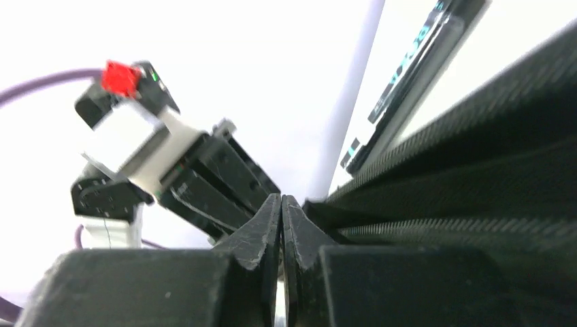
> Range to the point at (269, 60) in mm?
Approximately 734mm.
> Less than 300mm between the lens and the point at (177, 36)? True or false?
False.
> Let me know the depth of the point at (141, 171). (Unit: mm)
That's 202mm.
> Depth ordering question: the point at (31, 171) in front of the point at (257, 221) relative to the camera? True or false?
False.
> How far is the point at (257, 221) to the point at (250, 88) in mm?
approx 672mm
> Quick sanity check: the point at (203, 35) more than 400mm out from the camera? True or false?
True.
